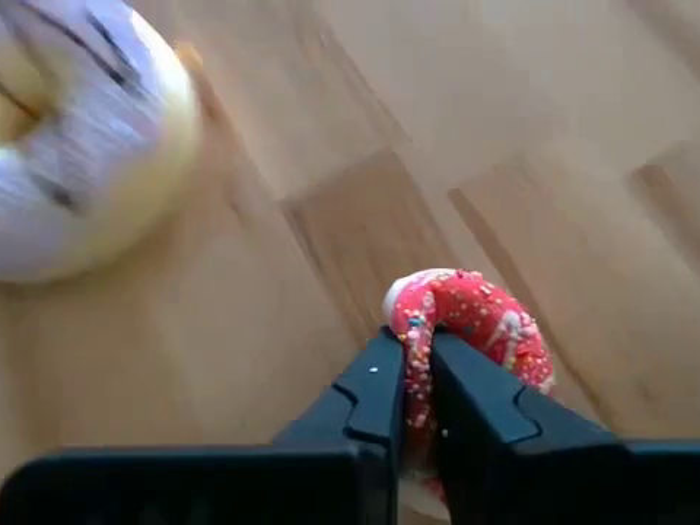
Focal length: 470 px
Question: Is the small red donut at column 474, row 328 less than 5cm out from the lens? True or false?
Answer: False

Question: Compare the depth of the spot at pixel column 375, row 31 and the spot at pixel column 107, row 390. Which is farther?
Answer: The spot at pixel column 375, row 31

Question: Camera-to-spot at pixel column 675, row 376 range, in cm?
Answer: 11.4cm

Question: which one is more distant the spot at pixel column 285, row 145 or the spot at pixel column 619, row 433
Answer: The spot at pixel column 285, row 145

Question: What distance is the spot at pixel column 70, row 101 from the camera at, in cm?
Answer: 12.2cm

